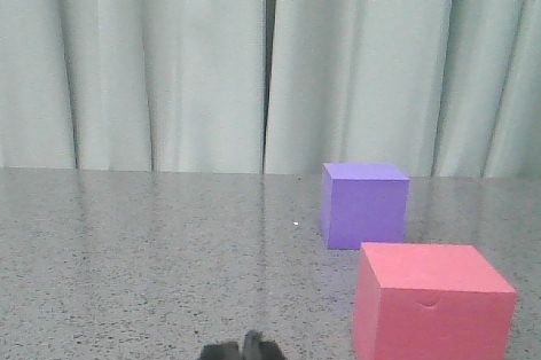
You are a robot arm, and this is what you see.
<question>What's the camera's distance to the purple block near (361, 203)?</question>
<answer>Along the camera's viewing axis, the purple block near (361, 203) is 45.1 cm out.</answer>
